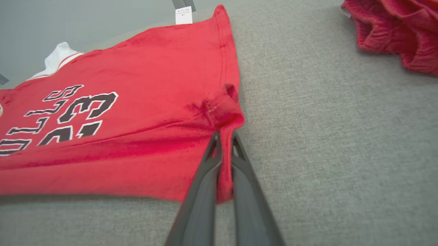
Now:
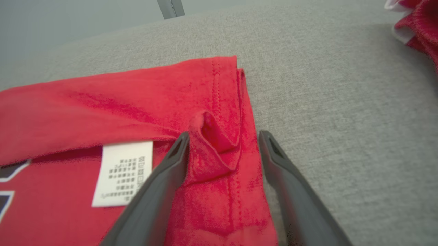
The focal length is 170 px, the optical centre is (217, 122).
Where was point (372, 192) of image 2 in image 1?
[304, 94]
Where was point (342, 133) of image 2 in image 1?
[293, 70]
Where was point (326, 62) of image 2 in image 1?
[293, 34]
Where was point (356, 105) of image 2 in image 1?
[304, 56]
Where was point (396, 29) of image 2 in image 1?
[342, 9]
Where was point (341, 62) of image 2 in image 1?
[302, 33]
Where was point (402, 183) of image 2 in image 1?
[321, 89]
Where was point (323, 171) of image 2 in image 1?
[279, 88]
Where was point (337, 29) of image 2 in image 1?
[306, 12]
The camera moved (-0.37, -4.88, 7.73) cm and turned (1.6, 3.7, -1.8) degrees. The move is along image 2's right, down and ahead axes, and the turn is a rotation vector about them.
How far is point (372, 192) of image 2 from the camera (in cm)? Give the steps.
Match in image 1: (304, 94)
Lens distortion: too large to triangulate
Depth by eye ≈ 7.3 cm
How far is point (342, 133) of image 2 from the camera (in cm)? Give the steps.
Match in image 1: (293, 70)
Lens distortion: small
With the camera's turn undone = (293, 70) rotated by (-1.6, -3.7, 1.8) degrees = (281, 79)
Parallax in x = 281 - 342 = -61 px
Pixels from centre = 281 - 217 = 64 px
Depth = (focal length * move right - pixels from centre * move ahead) / parallax = (170 * (-0.37) - 64 * 7.73) / (-61) = (-62.9 - 494.72) / (-61) = -557.62 / (-61) = 9.1 cm
